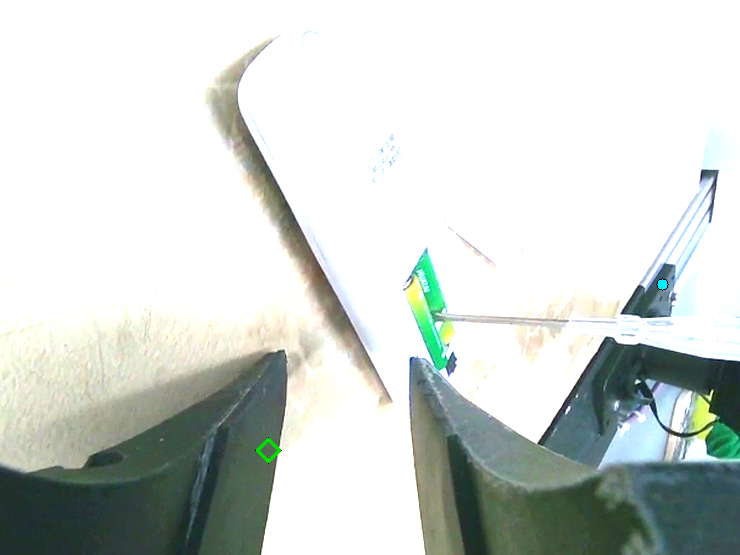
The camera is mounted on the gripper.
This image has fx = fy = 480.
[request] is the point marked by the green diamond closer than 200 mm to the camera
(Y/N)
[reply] Y
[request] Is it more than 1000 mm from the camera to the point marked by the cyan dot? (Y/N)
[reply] N
